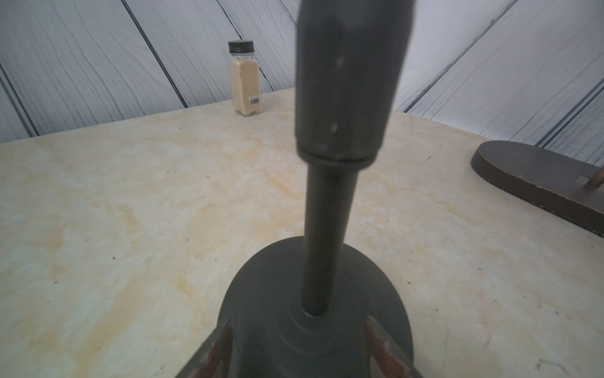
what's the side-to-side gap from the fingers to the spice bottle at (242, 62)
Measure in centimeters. Left 9.5cm
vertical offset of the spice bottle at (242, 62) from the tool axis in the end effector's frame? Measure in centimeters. Up 12.3cm
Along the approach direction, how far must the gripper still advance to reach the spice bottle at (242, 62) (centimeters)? ~34.1cm
